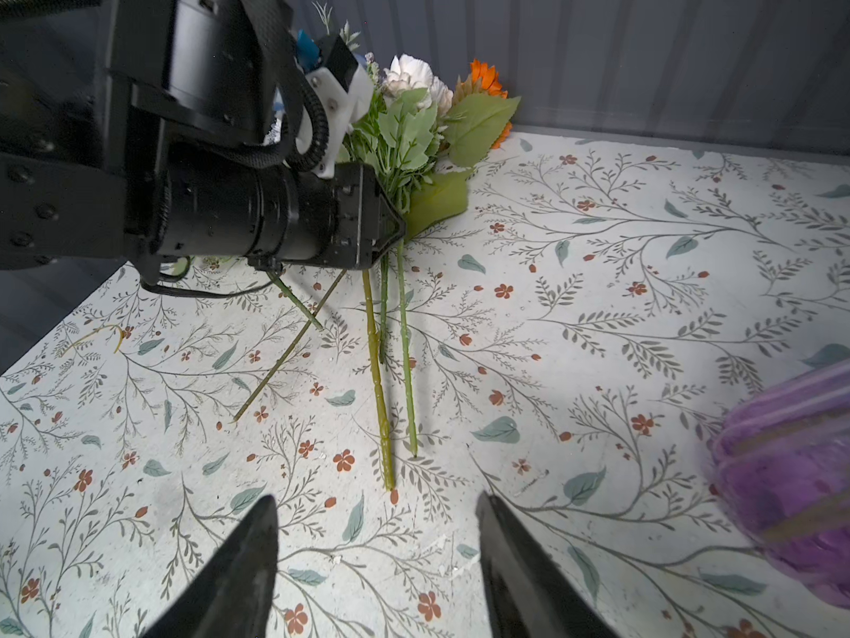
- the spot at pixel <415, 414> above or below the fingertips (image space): Above.
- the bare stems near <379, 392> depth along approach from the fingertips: 0.17 metres.
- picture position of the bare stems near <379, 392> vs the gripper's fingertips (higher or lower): Higher.
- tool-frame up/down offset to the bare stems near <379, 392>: 0.10 metres down.
